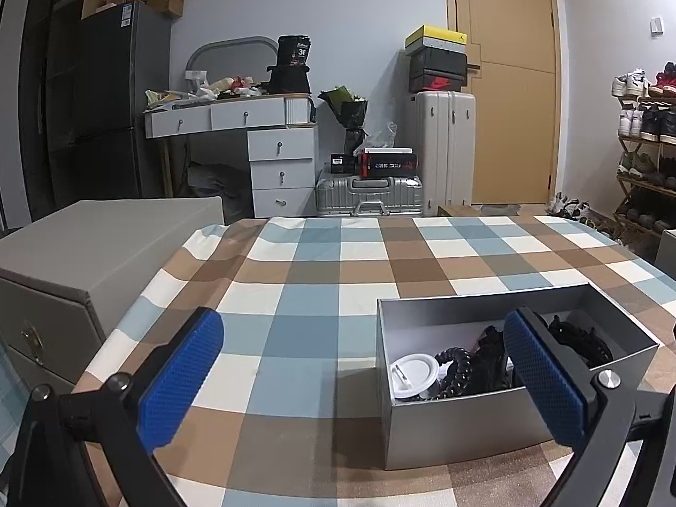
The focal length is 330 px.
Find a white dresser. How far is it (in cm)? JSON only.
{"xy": [281, 143], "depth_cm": 157.6}
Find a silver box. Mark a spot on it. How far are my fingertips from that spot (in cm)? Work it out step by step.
Where the fingertips would meet: pixel (362, 304), depth ≈ 13.1 cm
Silver box: pixel (340, 197), depth ≈ 143.5 cm
Ahead = object depth − fingertip depth = 143.5 − 13.1 = 130.4 cm
Right of the fingertips ≈ -10.0 cm
Down from the fingertips ≈ -12.9 cm
Straight-line distance = √(ahead² + right² + down²) = √(130.4² + (-10.0)² + (-12.9)²) = 131.4 cm
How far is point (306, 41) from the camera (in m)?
1.485
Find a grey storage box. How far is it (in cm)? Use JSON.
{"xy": [462, 428], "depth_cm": 13.8}
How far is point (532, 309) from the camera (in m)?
0.229
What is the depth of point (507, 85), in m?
2.012
